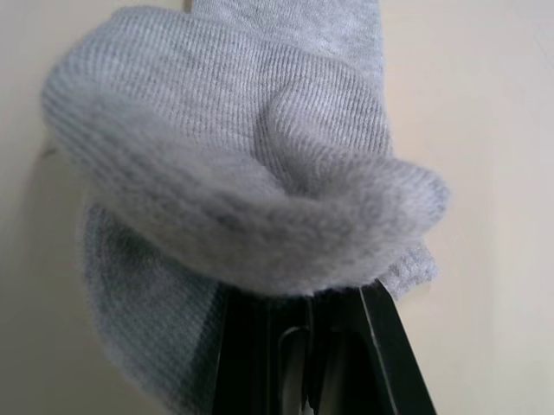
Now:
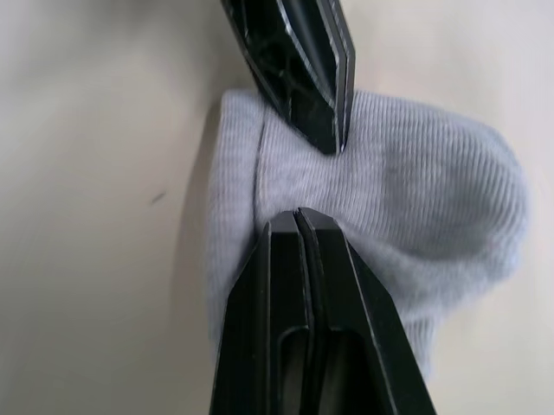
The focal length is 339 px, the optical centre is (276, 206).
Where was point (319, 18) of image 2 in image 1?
out of view
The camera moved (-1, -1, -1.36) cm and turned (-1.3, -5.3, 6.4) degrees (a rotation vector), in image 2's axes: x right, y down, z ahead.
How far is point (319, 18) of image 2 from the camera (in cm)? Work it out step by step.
Match in image 1: out of view, so can't triangulate
Depth by eye ≈ 8.7 cm
